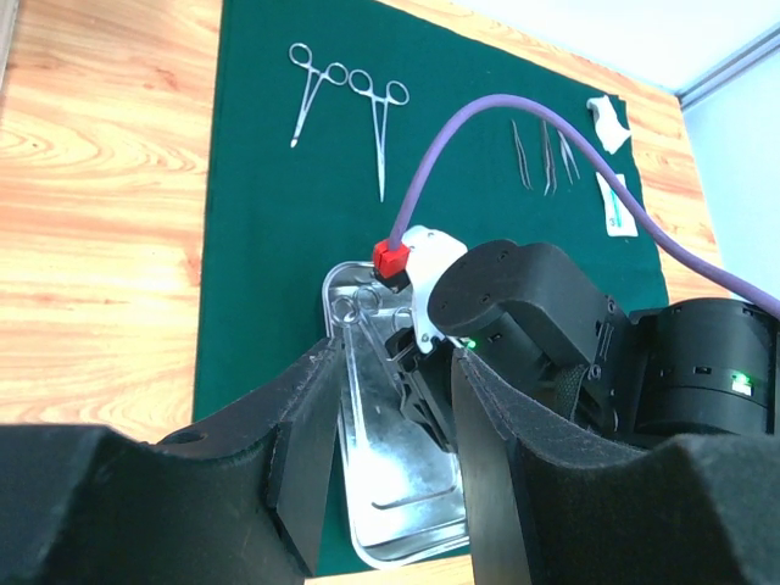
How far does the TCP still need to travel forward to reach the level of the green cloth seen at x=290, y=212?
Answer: Close to 25.8 centimetres.
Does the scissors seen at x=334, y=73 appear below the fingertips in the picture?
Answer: No.
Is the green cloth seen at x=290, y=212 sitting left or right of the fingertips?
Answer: The green cloth seen at x=290, y=212? left.
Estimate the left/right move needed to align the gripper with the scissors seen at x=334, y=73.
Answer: Roughly 7.6 centimetres to the left for the scissors seen at x=334, y=73.
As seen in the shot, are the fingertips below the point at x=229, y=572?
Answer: No.
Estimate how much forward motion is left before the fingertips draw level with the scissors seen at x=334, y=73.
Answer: Around 42.7 centimetres to go.
